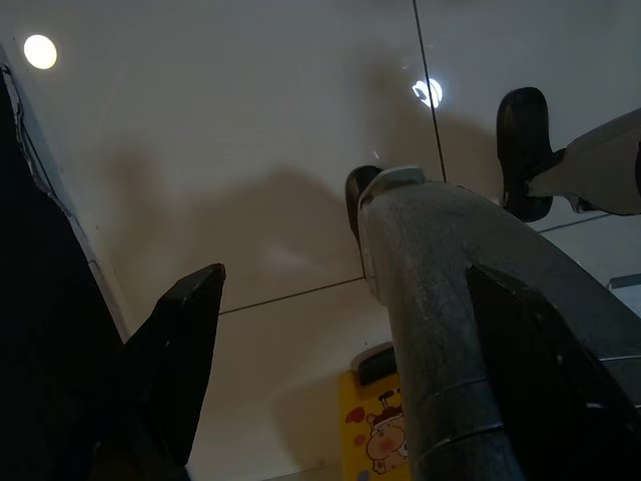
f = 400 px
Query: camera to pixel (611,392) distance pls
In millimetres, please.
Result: 65 millimetres
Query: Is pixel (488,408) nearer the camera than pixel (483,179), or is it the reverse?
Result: pixel (488,408)
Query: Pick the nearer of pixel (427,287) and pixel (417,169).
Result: pixel (427,287)
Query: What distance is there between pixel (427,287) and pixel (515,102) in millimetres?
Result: 478 millimetres
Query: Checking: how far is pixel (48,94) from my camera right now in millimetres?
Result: 489 millimetres
